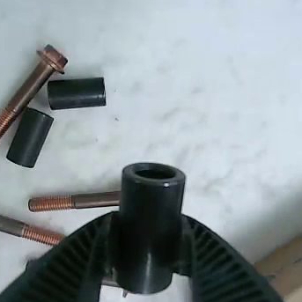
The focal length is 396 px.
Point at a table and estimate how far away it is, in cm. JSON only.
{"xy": [246, 58], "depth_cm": 26.0}
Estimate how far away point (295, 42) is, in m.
0.262
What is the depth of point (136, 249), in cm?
12.5
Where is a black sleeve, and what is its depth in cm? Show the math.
Pixel: (152, 186)
Edges: (142, 293), (156, 163)
Apparent span = sqrt((156 - 142)^2 + (293 - 163)^2) = 131 px
Actual span ≈ 4.3 cm
Depth = focal length * actual span / apparent span = 396 * 4.3 / 131 = 13.0 cm
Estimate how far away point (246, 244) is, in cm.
27.7
